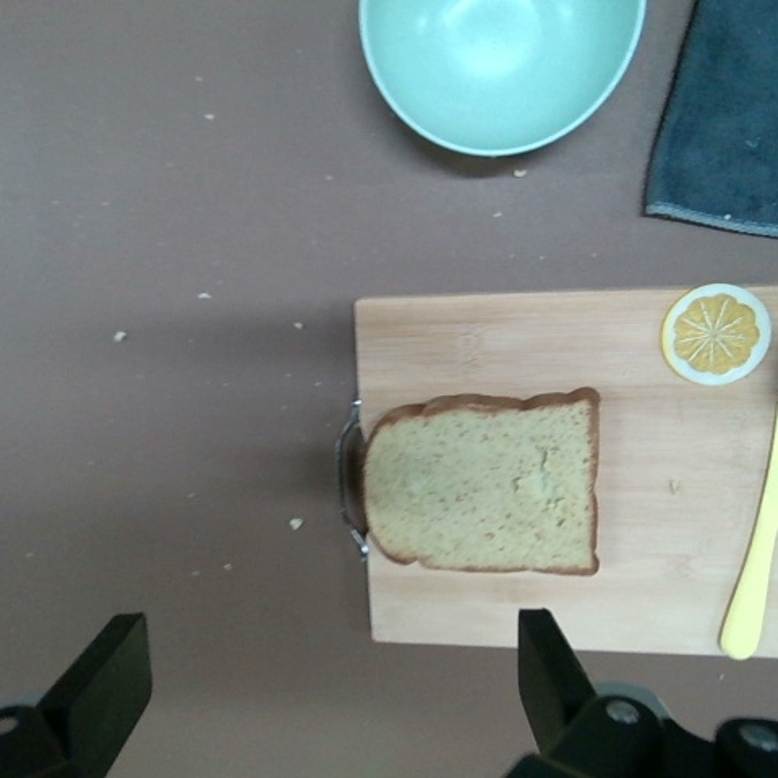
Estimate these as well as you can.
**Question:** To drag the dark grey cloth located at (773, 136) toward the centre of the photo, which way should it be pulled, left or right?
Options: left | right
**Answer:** left

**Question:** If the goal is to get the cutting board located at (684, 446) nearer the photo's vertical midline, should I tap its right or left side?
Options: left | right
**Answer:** right

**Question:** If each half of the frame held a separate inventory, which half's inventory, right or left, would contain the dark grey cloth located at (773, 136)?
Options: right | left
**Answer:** right

